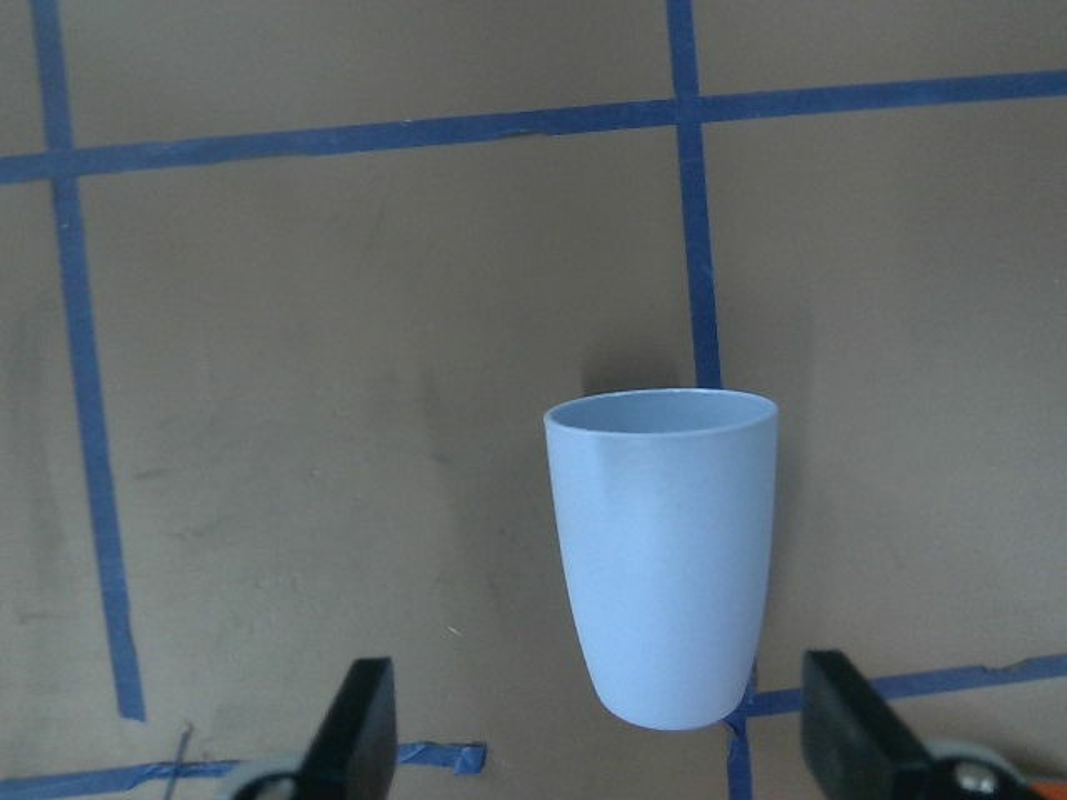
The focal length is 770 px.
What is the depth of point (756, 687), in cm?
31.4
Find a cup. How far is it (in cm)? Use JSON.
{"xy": [661, 474], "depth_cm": 23.4}
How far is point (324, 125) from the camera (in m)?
0.29
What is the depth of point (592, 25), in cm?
29.1
